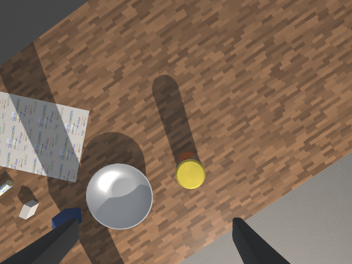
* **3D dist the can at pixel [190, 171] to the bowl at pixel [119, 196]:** 25.0cm.
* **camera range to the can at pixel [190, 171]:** 40.7cm.
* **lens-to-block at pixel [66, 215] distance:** 49.3cm.
